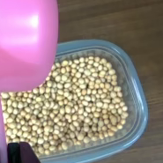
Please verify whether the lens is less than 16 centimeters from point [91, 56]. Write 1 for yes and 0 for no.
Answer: 0
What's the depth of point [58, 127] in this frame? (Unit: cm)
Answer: Its depth is about 31.8 centimeters.
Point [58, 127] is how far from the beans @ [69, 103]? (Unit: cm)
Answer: Close to 2.9 centimeters.
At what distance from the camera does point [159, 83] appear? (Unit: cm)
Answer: Around 39.0 centimeters.
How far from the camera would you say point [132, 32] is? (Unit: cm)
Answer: Roughly 39.4 centimeters from the viewpoint.
